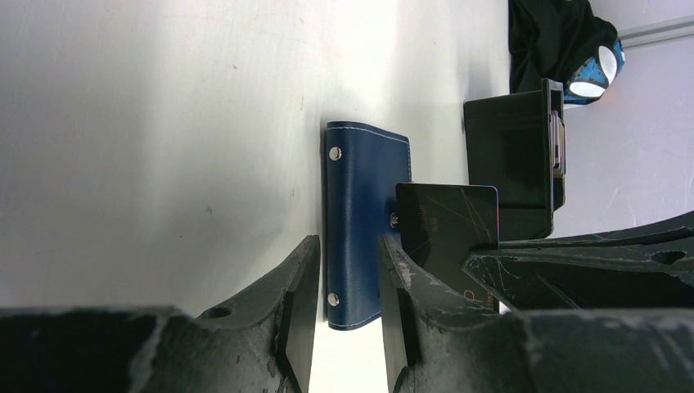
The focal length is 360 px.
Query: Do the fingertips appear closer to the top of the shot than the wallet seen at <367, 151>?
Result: no
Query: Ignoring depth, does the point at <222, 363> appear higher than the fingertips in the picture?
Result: no
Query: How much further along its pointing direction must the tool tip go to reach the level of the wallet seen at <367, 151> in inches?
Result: 2.2 inches
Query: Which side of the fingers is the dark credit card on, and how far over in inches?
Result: 2.0 inches to the right
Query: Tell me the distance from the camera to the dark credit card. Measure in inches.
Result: 7.3 inches
